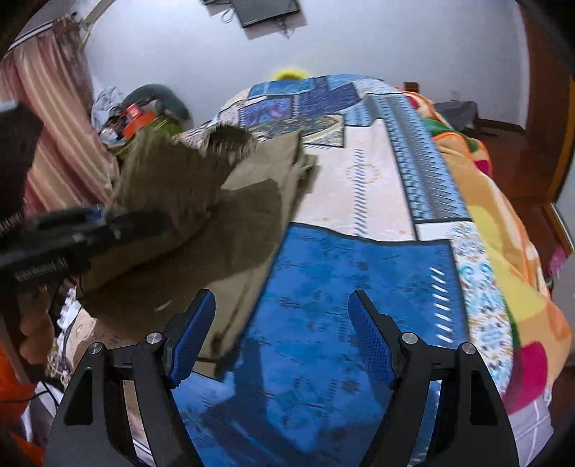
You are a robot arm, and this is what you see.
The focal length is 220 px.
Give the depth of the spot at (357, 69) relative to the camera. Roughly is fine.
Estimated at 1.12 m.
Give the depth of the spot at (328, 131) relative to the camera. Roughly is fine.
Estimated at 0.41 m.
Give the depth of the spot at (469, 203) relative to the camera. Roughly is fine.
Estimated at 0.21 m.
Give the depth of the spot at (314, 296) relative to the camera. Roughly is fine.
Estimated at 0.18 m.
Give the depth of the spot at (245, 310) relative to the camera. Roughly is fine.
Estimated at 0.16 m.
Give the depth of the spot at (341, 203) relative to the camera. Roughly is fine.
Estimated at 0.28 m.
